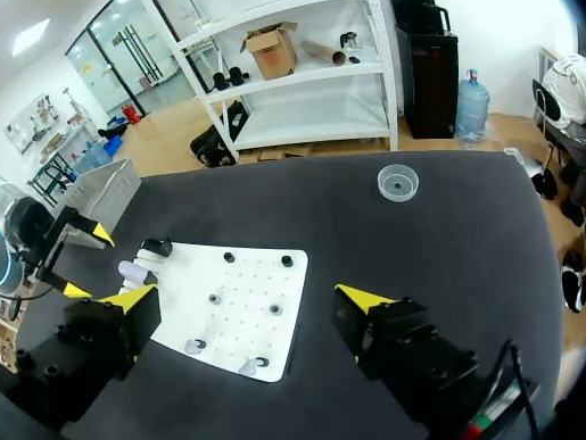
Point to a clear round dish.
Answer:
(398, 182)

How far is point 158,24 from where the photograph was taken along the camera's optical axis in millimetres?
871

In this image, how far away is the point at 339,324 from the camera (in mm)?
105

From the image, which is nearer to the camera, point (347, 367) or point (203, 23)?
point (347, 367)

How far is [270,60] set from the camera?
41.69 inches

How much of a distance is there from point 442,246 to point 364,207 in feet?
0.390

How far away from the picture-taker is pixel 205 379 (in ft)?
0.726

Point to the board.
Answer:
(257, 281)

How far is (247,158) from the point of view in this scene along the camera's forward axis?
171.7 centimetres

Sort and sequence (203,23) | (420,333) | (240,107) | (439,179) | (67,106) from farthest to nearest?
(67,106)
(240,107)
(203,23)
(439,179)
(420,333)

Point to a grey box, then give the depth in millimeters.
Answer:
(106, 188), 414 millimeters

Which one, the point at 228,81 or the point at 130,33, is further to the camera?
the point at 130,33

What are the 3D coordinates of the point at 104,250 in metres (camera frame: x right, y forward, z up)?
(-0.409, 0.407, -0.076)

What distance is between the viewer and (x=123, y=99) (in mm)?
3302

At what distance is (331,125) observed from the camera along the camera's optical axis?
148.4 cm

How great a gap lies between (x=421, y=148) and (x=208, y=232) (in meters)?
1.479

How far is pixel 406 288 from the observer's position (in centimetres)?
23.9

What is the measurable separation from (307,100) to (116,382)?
1987mm

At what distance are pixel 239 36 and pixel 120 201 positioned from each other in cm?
150.3

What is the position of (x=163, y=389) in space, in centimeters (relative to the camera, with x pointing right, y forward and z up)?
(-15.0, 21.4, -22.0)
